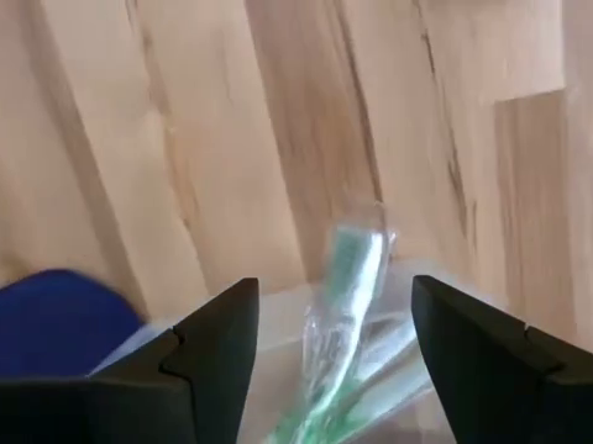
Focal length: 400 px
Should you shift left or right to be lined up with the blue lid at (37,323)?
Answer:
Left
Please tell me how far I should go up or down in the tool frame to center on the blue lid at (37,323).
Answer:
69 mm down
